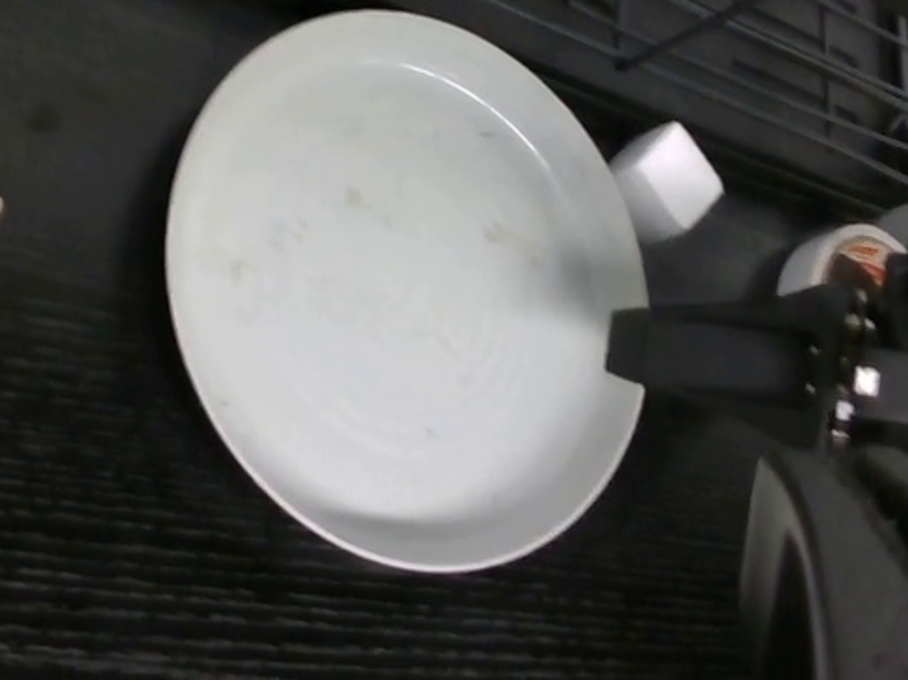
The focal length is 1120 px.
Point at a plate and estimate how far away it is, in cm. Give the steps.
Position in the image: (403, 261)
Endpoints: (297, 26), (517, 556)
Size in pixels = sqrt((517 - 297)^2 + (556 - 26)^2) = 574 px
Actual size ≈ 19.7 cm
Depth = focal length * actual size / size in pixels = 1120 * 19.7 / 574 = 38.4 cm
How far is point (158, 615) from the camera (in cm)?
33.1
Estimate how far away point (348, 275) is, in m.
0.395
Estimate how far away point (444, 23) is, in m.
0.428
